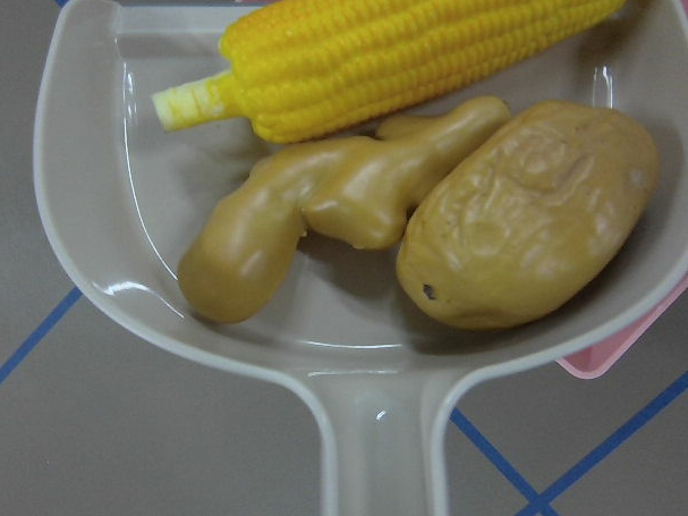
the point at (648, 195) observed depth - 0.16 m.
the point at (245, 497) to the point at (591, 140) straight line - 0.42 m.
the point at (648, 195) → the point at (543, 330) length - 0.05 m.
